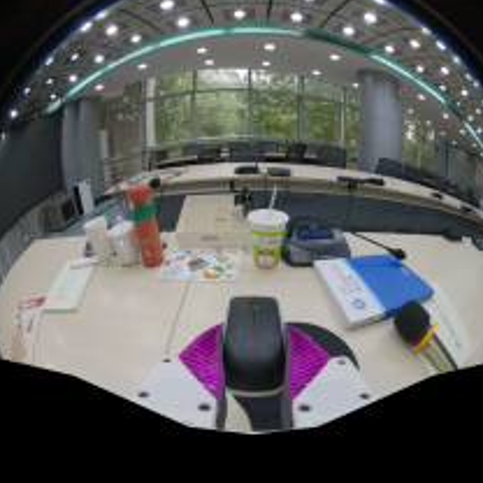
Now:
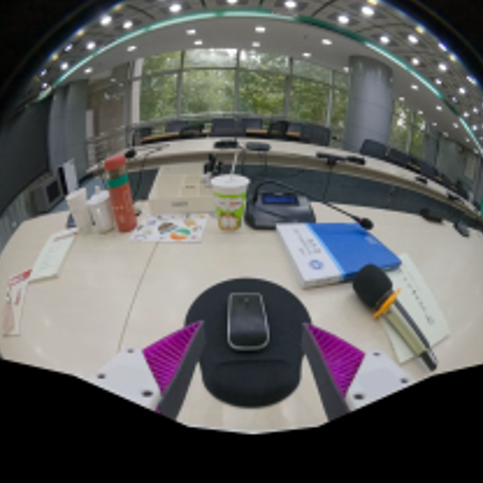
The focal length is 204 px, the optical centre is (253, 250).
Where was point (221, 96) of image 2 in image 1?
[235, 119]
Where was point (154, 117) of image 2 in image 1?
[169, 140]
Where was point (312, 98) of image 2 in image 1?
[323, 117]
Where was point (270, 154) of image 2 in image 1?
[292, 180]
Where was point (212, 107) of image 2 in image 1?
[226, 131]
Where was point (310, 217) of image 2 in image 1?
[344, 250]
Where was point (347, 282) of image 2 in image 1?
[387, 318]
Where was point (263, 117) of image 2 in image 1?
[278, 139]
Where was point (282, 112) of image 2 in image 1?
[295, 134]
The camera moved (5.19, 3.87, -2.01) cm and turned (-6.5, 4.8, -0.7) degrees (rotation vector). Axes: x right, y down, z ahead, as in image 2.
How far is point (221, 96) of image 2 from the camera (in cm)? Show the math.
In image 1: (235, 119)
Lens distortion: too large to triangulate
Depth ≈ 382.9 cm
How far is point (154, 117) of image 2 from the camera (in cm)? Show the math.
In image 1: (169, 140)
Lens distortion: too large to triangulate
Depth ≈ 380.3 cm
